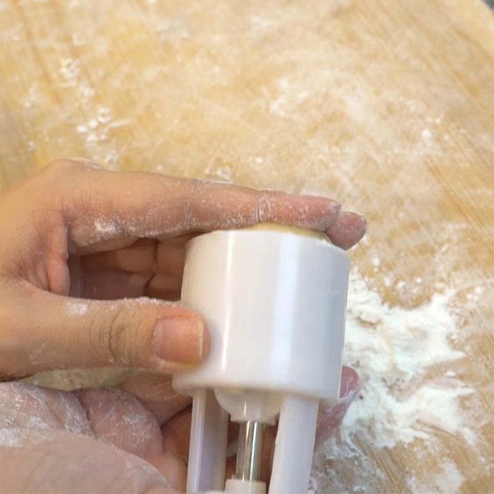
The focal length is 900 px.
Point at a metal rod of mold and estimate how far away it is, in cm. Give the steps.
Position in the image: (249, 451)
Edges: (247, 480), (252, 420)
Span in pixels = √((252 - 247)² + (480 - 420)²) = 60 px
Physical span ≈ 1.7 cm
Distance from the camera = focal length × physical span / span in pixels = 900 × 1.7 / 60 = 25.5 cm
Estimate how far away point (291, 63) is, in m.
0.361
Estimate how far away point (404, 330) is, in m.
0.315
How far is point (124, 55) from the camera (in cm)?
36.9
